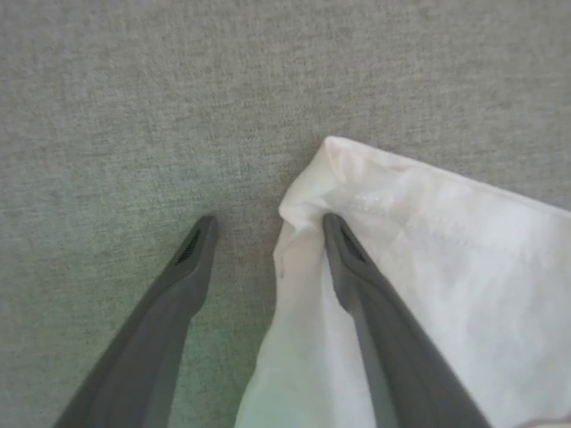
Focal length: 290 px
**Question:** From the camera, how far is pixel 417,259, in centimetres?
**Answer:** ~12.3 cm

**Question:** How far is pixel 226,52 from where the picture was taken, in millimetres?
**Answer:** ~102 mm

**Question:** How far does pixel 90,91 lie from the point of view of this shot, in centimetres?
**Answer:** ~9.9 cm

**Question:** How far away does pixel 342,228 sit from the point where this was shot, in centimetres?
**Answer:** ~10.1 cm

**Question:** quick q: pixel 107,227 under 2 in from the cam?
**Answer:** no

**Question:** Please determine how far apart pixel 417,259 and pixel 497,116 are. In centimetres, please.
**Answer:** ~6.5 cm

